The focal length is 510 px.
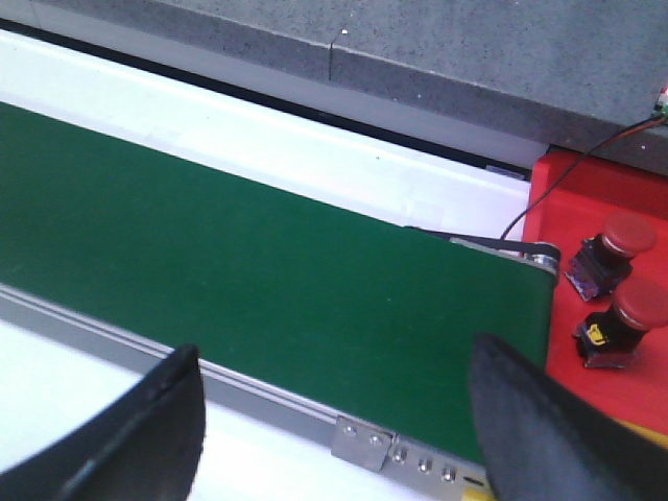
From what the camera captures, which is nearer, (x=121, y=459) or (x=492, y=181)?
(x=121, y=459)

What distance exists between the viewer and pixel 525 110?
45.4 cm

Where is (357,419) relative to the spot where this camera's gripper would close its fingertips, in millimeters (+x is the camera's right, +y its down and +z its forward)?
(12, 71, 177)

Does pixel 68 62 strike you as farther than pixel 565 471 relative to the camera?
Yes

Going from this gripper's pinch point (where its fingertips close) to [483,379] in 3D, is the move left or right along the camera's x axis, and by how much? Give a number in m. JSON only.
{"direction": "right", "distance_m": 0.027}

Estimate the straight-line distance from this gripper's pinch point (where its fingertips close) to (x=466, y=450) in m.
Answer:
0.203

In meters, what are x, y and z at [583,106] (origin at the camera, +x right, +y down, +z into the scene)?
(0.217, -0.112, 0.443)

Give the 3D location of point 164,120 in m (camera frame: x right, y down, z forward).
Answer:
(-0.174, -0.124, 0.541)

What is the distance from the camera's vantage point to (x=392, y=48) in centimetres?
48.0

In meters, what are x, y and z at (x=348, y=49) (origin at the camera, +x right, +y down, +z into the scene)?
(0.016, -0.174, 0.475)

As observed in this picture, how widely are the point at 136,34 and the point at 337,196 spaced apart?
290mm

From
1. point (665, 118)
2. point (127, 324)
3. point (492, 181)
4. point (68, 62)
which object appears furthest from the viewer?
point (68, 62)

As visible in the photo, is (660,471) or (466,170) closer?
(660,471)

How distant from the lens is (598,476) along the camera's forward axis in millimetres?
63

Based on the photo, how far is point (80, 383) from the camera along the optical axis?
36.9 cm

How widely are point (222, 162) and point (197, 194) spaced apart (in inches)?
5.01

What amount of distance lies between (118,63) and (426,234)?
1.415 feet

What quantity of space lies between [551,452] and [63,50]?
67.9cm

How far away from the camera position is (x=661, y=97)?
0.442 metres

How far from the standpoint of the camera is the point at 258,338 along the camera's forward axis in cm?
32.0

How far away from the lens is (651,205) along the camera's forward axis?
19.27 inches

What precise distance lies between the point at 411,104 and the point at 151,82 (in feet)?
0.961

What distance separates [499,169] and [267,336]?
322 mm

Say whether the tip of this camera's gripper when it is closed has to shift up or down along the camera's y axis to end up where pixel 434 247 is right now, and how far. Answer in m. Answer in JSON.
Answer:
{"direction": "up", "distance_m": 0.025}

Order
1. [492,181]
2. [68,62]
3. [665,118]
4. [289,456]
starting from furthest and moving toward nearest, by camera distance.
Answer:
[68,62]
[492,181]
[665,118]
[289,456]

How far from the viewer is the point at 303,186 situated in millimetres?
495

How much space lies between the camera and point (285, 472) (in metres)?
0.340
